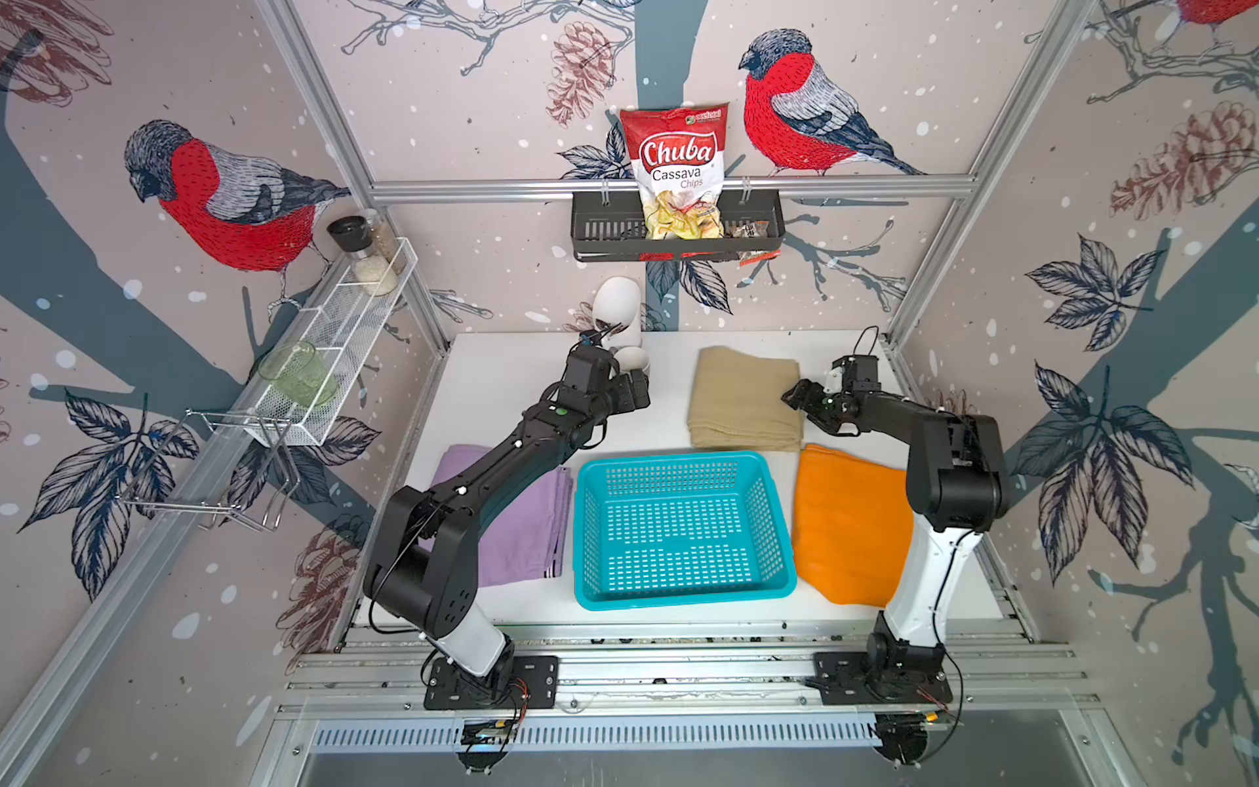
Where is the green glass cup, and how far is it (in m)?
(296, 368), 0.706 m
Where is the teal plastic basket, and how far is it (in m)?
(646, 538), 0.904 m
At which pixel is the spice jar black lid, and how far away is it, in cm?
(351, 233), 80.1 cm
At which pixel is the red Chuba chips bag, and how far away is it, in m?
(677, 153), 0.814 m
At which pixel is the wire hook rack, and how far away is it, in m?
(221, 465), 0.596 m
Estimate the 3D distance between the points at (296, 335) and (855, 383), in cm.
93.4
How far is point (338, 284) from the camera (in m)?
0.831
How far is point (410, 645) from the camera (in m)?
0.815
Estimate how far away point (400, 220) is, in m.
1.015
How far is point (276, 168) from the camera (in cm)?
74.5
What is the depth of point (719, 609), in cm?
73.8
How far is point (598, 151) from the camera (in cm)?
93.0
